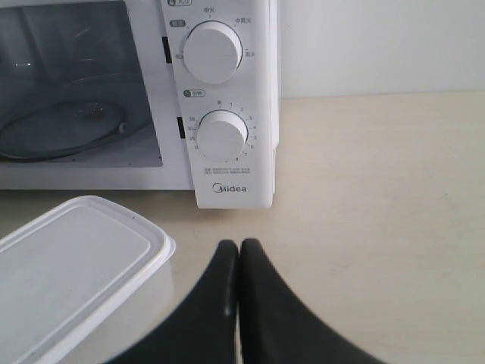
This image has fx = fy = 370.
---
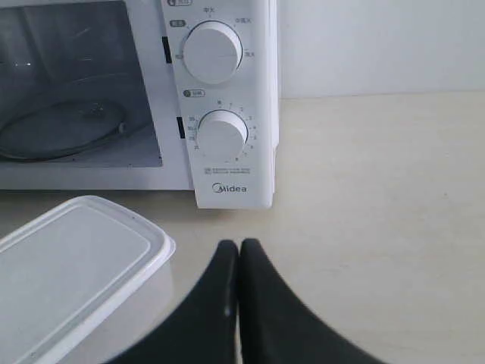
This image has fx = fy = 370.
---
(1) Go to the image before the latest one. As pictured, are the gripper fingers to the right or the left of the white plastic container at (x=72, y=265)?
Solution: right
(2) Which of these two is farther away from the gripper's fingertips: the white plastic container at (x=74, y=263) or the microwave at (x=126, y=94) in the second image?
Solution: microwave
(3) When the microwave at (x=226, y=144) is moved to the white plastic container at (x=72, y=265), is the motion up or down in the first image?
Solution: down
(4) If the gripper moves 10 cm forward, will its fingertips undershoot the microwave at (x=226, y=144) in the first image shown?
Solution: Yes
